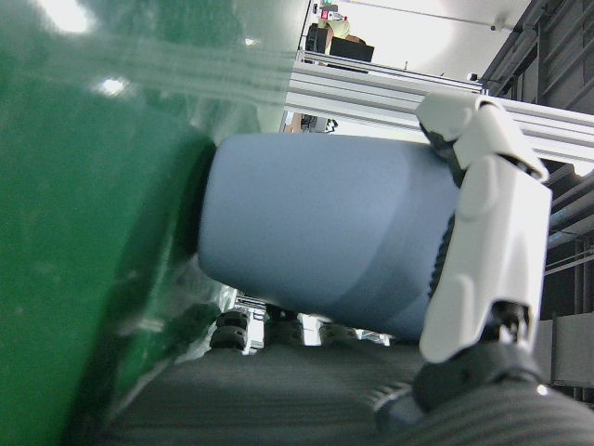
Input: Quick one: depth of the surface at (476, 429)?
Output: ~8.2 centimeters
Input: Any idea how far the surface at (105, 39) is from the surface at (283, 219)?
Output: ~10.1 centimeters
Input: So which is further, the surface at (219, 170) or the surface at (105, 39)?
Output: The surface at (219, 170)
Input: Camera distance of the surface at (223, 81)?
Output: ~18.2 centimeters
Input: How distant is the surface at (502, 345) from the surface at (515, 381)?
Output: ~0.9 centimeters
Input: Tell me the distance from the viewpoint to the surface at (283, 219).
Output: ~17.9 centimeters
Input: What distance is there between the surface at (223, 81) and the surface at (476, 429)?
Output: ~15.6 centimeters
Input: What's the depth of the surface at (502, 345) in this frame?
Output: ~9.5 centimeters
